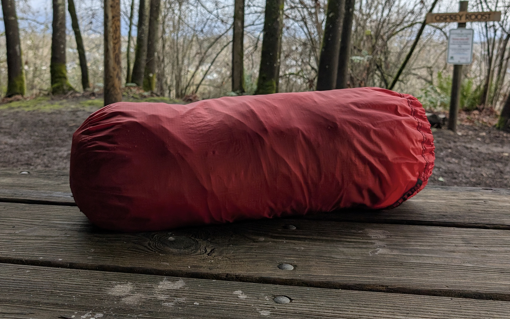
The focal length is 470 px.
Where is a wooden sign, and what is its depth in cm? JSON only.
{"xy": [463, 16], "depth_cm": 463.9}
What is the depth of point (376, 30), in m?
6.386
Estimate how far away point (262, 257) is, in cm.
189.8
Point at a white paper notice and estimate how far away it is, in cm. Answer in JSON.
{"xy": [460, 46], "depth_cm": 469.9}
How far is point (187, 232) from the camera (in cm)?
200.8
